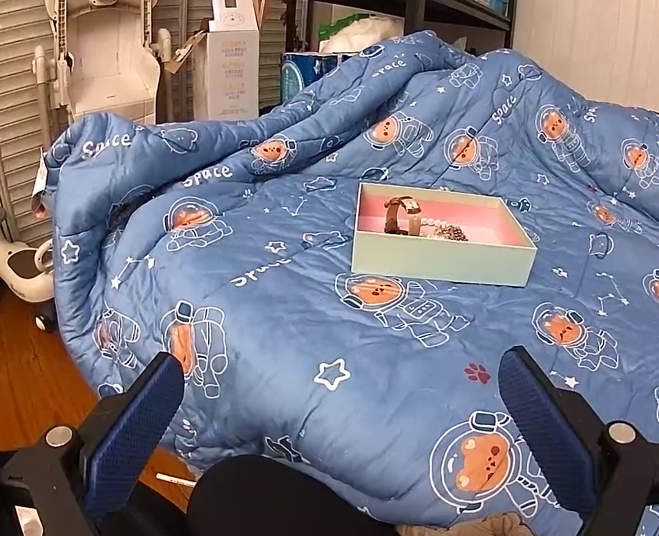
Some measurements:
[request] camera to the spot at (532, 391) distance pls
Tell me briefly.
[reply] Approximately 88 mm.
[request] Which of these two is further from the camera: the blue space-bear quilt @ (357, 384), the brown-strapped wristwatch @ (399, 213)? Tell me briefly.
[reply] Probably the brown-strapped wristwatch.
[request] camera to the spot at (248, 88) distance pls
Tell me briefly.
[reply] Looks like 791 mm.
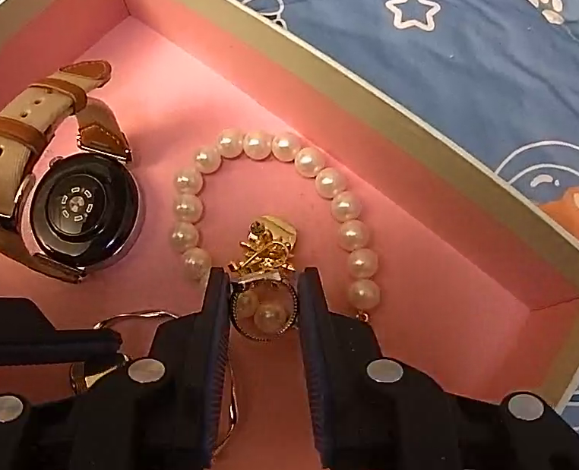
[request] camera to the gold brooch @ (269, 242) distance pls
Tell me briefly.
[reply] Approximately 142 mm.
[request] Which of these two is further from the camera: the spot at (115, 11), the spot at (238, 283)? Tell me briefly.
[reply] Probably the spot at (115, 11).
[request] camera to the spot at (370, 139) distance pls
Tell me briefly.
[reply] Looks like 129 mm.
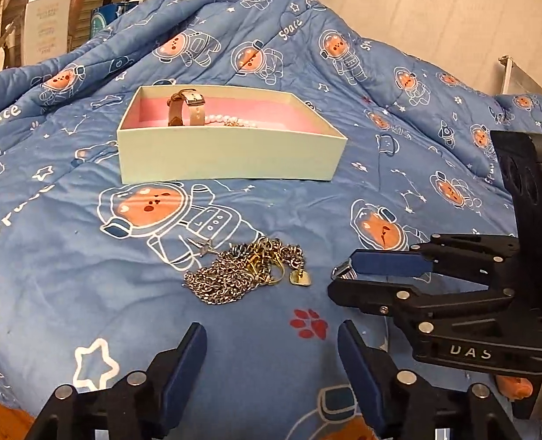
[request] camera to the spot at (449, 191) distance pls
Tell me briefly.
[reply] Approximately 359 mm.
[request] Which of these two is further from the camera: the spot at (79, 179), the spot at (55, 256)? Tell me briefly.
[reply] Probably the spot at (79, 179).
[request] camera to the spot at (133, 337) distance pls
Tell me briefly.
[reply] Looks like 104 mm.
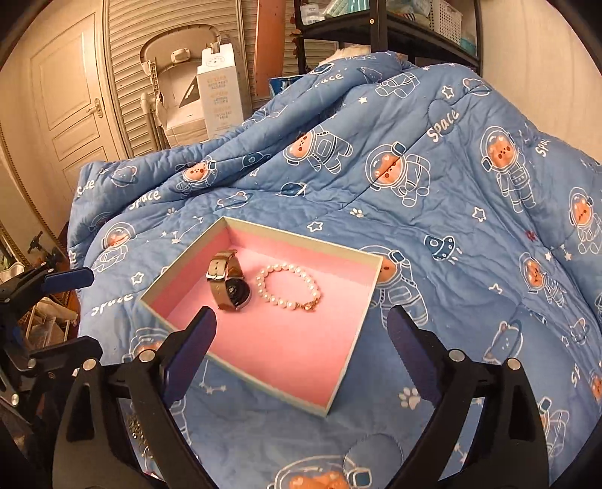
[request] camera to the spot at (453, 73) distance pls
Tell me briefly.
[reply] Approximately 239 mm.
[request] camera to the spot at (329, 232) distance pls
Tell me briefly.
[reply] Looks like 314 mm.
